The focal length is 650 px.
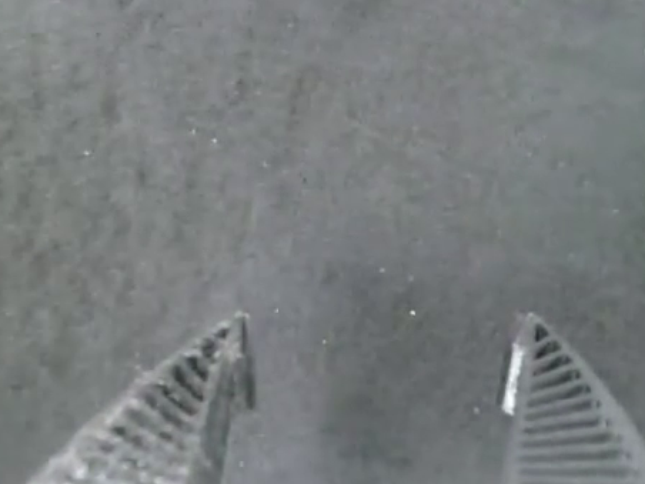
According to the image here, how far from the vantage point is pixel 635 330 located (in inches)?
5.79

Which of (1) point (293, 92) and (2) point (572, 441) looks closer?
(2) point (572, 441)

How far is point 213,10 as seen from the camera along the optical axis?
0.164 meters

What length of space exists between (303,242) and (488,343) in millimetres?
49

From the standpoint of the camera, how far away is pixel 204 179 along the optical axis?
15.8cm

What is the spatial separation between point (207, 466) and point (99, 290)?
7.1cm

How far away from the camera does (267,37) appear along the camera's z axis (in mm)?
162

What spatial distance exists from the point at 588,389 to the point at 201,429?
0.202 ft

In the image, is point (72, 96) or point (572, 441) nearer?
point (572, 441)

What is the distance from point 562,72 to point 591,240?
0.134ft

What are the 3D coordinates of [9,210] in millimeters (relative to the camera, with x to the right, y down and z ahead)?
(-78, -8, 160)

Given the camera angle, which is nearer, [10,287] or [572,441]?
[572,441]

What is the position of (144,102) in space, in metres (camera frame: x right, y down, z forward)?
(-0.044, -0.035, 0.162)

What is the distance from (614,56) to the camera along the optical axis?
0.513ft

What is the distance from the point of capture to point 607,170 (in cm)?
15.3

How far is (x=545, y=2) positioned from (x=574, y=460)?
11.3cm

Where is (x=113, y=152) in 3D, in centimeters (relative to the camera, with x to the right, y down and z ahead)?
(-5.2, -2.2, 16.1)

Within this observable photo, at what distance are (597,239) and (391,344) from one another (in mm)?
53

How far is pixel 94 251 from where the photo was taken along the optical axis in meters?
0.157

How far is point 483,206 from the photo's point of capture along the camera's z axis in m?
0.153

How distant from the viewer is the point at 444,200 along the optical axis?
6.05 inches
